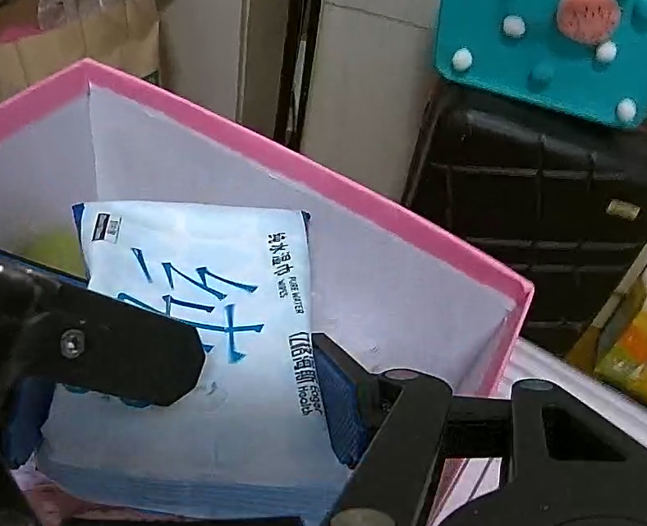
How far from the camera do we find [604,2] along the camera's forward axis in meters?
0.590

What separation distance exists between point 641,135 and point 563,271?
0.718ft

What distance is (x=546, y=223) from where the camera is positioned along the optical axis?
78.0 centimetres

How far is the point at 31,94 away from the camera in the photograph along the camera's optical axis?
0.721 feet

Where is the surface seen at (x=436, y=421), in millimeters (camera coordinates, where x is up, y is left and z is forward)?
(-24, -18, 91)

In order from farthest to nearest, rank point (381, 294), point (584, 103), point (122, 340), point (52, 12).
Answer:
point (52, 12)
point (584, 103)
point (381, 294)
point (122, 340)

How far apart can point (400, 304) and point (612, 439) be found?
0.484ft

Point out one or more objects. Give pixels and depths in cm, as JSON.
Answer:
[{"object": "pink box", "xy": [273, 150], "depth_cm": 22.0}]

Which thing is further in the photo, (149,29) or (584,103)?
(149,29)

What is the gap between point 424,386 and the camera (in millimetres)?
107

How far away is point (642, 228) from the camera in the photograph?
0.752 m

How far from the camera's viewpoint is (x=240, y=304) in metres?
0.156

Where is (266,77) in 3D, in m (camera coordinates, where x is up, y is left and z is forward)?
(0.386, 0.112, 1.242)

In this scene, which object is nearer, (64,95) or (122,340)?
(122,340)

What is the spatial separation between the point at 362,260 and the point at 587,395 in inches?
6.69

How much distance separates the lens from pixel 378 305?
234 mm

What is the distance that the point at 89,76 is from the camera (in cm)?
24.2

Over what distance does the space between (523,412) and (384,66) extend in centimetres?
91.3
